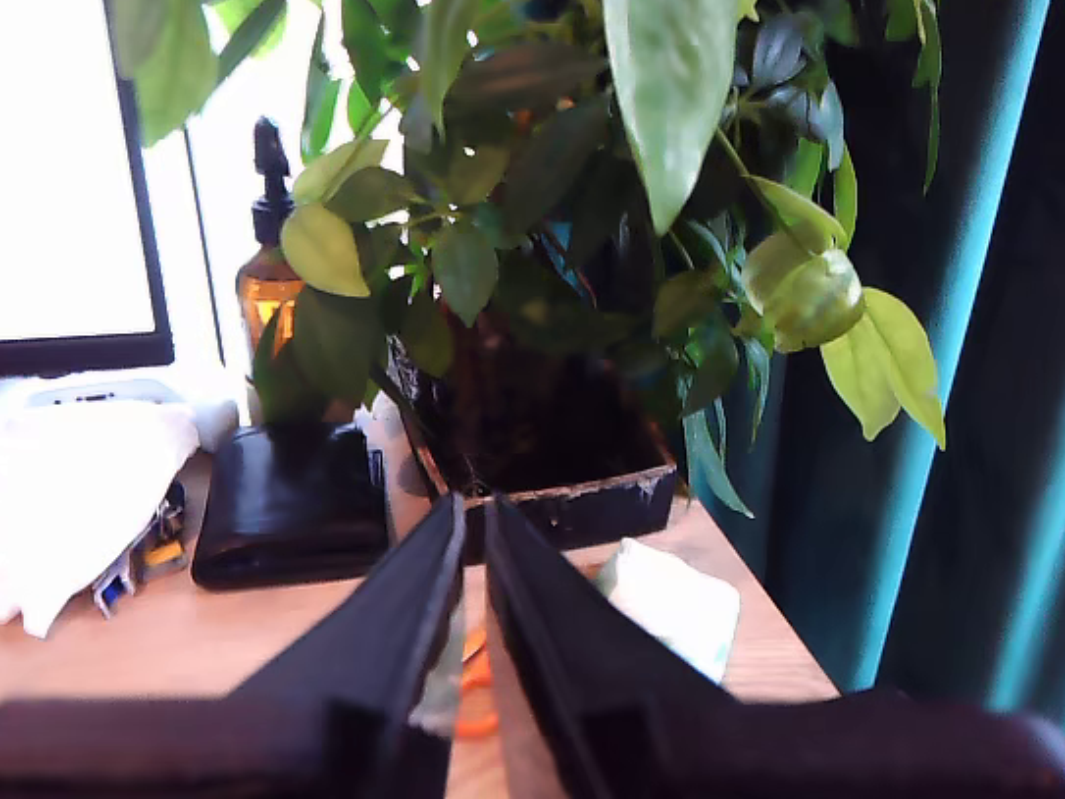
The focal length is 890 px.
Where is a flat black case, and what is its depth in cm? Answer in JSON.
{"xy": [291, 503], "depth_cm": 45.4}
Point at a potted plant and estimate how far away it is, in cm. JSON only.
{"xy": [587, 230], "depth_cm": 40.5}
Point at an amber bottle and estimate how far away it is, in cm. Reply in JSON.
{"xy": [269, 289], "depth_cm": 48.9}
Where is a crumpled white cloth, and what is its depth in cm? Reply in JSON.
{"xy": [63, 495], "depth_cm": 43.6}
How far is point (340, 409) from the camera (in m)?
0.529
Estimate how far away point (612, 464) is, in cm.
48.7
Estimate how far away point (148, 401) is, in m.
0.470
